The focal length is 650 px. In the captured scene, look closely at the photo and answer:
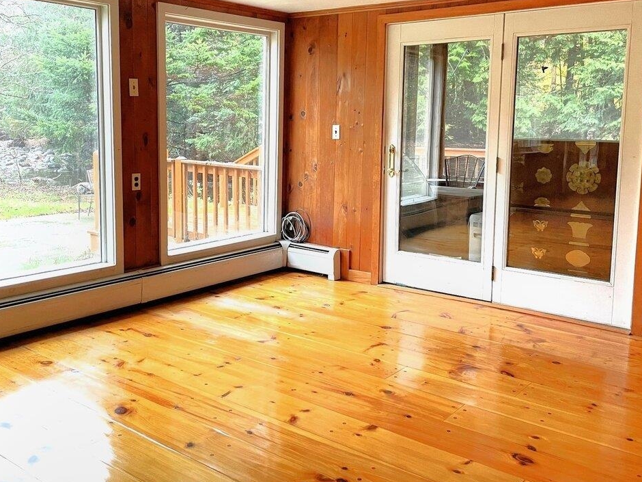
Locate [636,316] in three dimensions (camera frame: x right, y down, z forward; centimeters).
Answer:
(200, 47, 426)

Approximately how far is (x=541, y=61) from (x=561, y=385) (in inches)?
87.2

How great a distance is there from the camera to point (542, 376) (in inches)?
141

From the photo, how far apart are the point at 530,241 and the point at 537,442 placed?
6.93 ft

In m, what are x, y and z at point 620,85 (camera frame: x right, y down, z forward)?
(1.91, -0.99, 4.21)

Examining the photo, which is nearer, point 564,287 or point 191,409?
point 191,409

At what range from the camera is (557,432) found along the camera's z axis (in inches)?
116

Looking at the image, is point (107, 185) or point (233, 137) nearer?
point (107, 185)

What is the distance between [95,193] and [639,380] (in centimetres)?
350

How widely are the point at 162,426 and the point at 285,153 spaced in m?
3.40

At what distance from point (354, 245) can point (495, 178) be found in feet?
4.46

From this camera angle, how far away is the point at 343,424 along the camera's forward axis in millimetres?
2952

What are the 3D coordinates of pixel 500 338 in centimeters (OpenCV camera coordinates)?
(113, 61, 418)

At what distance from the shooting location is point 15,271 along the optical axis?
4006mm

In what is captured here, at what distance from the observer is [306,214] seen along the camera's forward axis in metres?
5.81

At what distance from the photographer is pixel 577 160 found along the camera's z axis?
4.43 m

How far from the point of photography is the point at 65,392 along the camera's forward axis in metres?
3.16

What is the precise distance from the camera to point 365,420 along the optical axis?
9.85 feet

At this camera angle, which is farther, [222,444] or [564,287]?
[564,287]

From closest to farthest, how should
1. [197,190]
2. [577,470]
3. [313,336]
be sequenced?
[577,470]
[313,336]
[197,190]

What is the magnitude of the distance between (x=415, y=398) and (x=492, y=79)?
2486 millimetres

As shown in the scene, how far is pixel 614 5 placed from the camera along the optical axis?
413cm

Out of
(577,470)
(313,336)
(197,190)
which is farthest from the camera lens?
(197,190)
